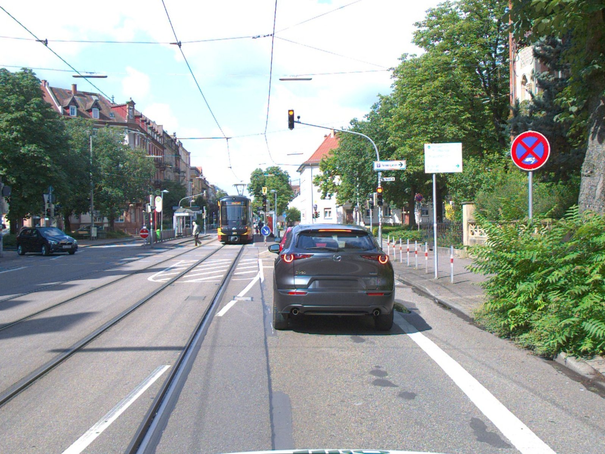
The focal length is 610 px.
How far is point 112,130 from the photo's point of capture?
7432cm

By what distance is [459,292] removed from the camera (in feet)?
45.8

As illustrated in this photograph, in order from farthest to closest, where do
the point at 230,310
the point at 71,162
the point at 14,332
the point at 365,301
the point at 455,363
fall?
the point at 71,162 → the point at 230,310 → the point at 14,332 → the point at 365,301 → the point at 455,363

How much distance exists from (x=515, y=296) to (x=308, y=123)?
20.9m

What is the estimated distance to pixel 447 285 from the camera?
14754 mm

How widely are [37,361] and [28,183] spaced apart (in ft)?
148

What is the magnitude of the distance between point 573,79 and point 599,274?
2880 mm

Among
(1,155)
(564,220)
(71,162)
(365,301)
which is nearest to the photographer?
(564,220)

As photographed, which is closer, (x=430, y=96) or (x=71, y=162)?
(x=430, y=96)

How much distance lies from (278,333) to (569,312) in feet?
12.6

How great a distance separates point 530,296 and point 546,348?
1.01m

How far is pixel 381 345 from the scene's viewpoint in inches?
309

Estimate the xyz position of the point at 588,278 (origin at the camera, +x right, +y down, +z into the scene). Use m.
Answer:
(3.51, 0.60, 7.47)

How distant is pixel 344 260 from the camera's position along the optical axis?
27.7ft

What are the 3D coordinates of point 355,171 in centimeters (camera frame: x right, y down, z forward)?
(416, -417, 4797)

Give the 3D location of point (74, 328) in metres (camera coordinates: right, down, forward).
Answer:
(-3.44, 1.46, 9.24)

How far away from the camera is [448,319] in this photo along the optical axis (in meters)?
10.5

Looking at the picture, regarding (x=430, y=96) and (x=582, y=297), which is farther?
(x=430, y=96)

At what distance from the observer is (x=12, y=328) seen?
940 centimetres

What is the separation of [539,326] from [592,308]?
1.16 meters

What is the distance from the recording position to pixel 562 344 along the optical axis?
7.32m

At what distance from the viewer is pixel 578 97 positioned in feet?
28.3
